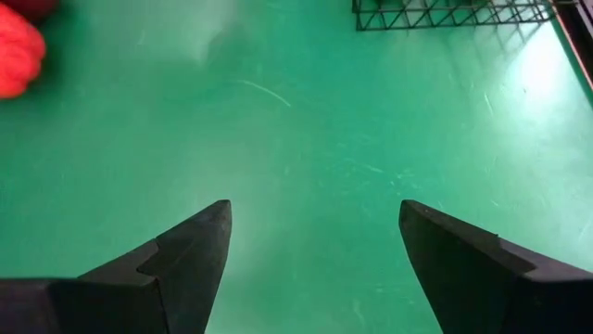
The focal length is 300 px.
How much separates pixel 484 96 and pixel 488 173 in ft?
0.284

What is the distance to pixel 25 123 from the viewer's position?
273 mm

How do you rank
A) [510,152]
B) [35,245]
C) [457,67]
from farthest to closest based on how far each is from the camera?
1. [457,67]
2. [510,152]
3. [35,245]

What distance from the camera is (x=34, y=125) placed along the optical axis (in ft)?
0.895

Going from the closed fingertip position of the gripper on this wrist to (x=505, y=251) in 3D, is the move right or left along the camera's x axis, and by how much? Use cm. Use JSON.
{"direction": "right", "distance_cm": 3.7}

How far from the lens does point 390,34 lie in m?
0.338

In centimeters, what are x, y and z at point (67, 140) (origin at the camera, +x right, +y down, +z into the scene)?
(-20.6, -2.3, 27.1)

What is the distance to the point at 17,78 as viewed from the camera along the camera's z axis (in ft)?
0.819

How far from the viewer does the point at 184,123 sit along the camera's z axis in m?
0.285

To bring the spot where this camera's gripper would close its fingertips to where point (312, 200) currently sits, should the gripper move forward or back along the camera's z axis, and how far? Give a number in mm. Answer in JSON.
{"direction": "forward", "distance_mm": 162}

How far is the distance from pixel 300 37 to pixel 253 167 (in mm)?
155

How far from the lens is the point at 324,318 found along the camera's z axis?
24.2 cm

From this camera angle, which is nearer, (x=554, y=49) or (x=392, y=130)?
(x=392, y=130)

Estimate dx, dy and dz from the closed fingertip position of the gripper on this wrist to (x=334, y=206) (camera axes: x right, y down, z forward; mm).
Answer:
(24, 18, 163)

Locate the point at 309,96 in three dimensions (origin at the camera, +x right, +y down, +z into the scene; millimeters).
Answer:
(15, -70, 305)

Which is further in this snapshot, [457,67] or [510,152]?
[457,67]

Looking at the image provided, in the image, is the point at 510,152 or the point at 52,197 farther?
the point at 510,152

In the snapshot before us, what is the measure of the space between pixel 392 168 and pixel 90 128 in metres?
0.283

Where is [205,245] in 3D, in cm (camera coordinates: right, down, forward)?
(-2.4, 2.1, 8.1)

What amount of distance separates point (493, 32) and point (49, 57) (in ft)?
1.579

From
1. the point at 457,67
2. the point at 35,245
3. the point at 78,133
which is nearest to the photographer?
the point at 35,245

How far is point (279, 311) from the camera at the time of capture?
0.791ft

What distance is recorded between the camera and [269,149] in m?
0.284

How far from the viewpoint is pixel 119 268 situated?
6.1 centimetres

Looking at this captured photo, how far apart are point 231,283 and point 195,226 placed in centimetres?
18.2

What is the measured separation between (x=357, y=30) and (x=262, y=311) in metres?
0.298

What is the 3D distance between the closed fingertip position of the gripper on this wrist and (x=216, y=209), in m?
0.038
